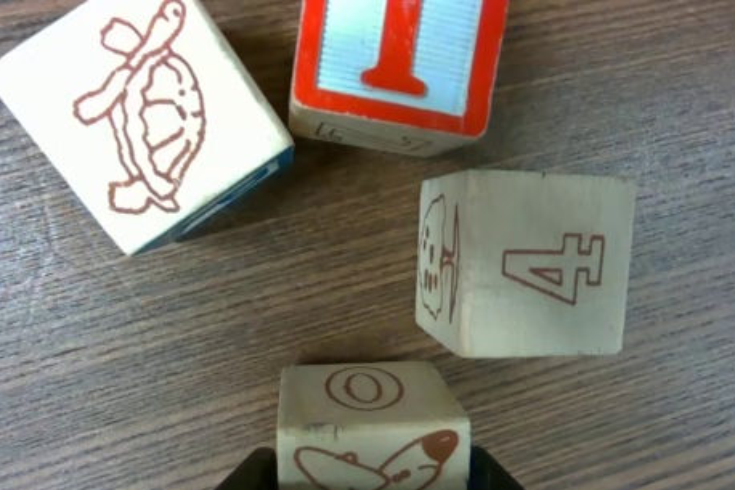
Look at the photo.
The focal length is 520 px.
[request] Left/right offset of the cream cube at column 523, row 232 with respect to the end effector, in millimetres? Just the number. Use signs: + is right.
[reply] 25
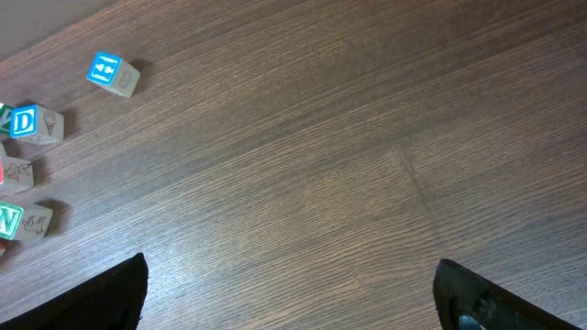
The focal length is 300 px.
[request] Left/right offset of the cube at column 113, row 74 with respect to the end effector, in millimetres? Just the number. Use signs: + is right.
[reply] -173
